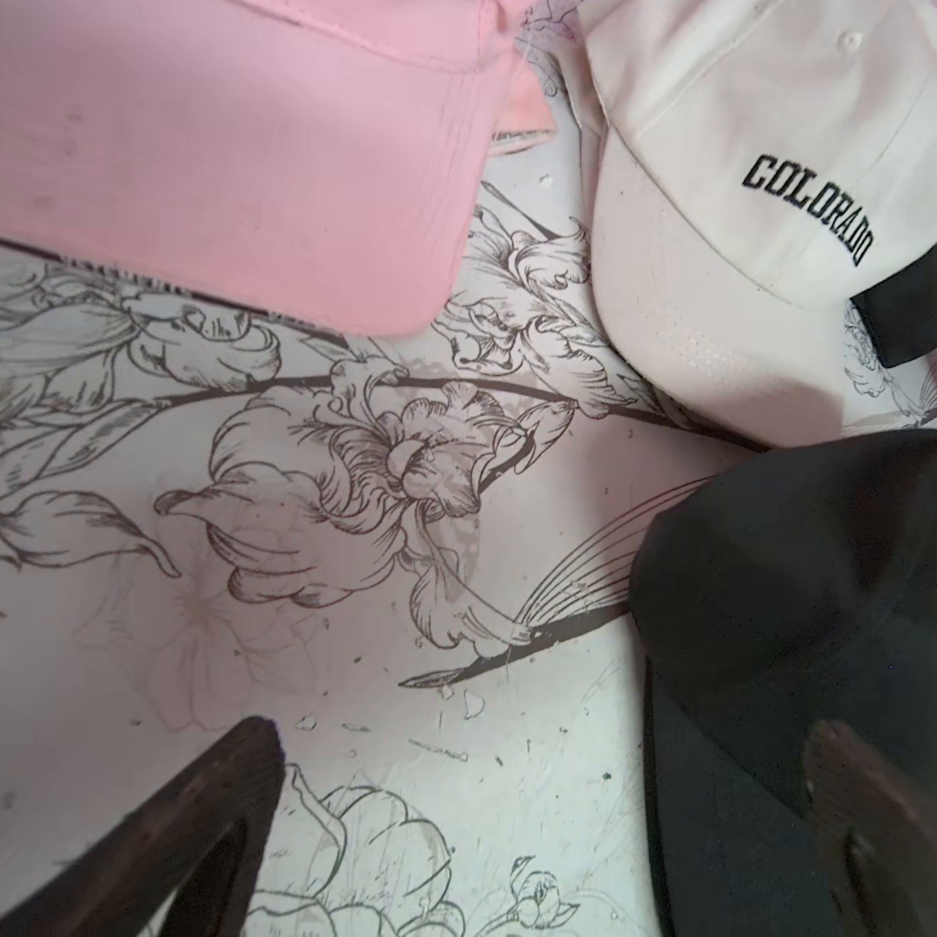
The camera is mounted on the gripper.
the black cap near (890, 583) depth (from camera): 6 inches
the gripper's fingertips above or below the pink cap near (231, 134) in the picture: below
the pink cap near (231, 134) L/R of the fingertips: left
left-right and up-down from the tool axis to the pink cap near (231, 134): 3 inches to the left; 4 inches up
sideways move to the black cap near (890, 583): 4 inches to the right
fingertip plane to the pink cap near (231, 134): 4 inches
